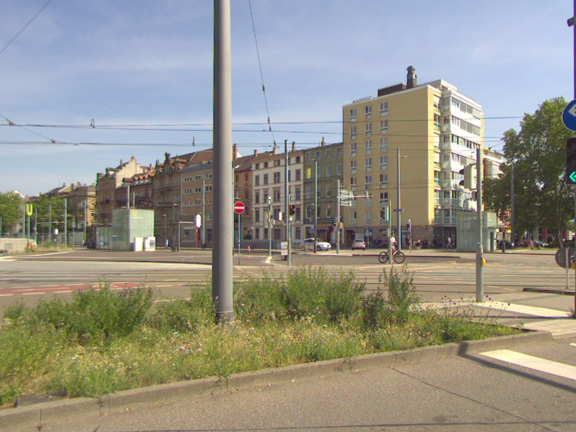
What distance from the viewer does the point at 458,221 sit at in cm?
4924

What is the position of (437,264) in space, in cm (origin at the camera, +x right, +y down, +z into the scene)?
(742, 231, 2206)

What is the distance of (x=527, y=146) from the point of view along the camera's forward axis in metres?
67.4

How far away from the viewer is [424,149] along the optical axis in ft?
213

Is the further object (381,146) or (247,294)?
(381,146)

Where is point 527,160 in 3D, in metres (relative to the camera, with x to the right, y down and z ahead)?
(32.15, -7.09, 59.36)

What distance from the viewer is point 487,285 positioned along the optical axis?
1314cm

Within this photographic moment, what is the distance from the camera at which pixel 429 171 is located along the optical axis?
65636mm

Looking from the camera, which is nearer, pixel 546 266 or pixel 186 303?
pixel 186 303

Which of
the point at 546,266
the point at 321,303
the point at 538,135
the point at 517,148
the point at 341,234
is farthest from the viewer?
the point at 341,234

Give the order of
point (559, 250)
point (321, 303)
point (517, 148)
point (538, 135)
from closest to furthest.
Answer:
point (321, 303) → point (559, 250) → point (538, 135) → point (517, 148)

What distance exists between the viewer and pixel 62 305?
638 cm

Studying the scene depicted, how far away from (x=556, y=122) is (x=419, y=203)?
5872 cm

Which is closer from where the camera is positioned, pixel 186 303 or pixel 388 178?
pixel 186 303

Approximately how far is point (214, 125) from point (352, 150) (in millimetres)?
69758

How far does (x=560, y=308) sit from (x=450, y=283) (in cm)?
534

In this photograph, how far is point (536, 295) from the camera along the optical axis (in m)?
10.8

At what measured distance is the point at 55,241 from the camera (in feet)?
163

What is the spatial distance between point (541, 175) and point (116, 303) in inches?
2503

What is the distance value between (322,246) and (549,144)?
111ft

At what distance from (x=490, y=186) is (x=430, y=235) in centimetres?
1053

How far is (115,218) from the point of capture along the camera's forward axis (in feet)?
160

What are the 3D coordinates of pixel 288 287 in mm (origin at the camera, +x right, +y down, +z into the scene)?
(10, 1116, 7357)
